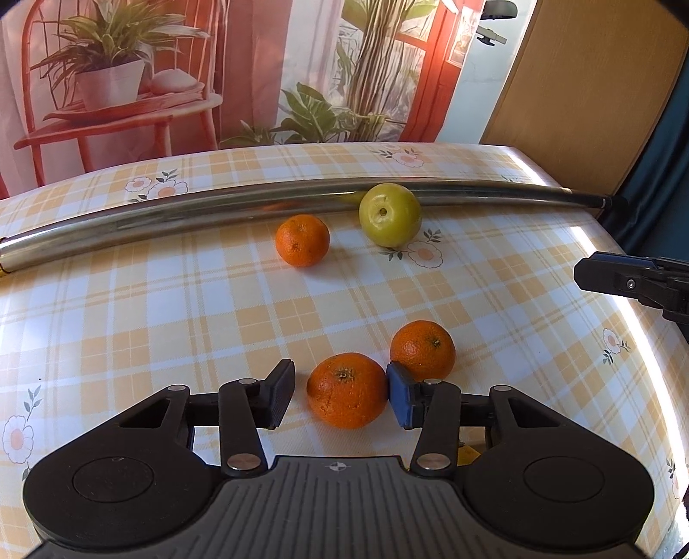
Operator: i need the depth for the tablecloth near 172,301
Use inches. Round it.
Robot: 7 in
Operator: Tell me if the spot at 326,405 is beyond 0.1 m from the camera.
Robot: Yes
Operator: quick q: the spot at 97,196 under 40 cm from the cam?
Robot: Yes
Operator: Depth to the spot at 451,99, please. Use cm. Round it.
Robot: 61 cm
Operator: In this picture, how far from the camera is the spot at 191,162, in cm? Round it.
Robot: 29 cm
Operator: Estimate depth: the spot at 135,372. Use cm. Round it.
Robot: 15 cm
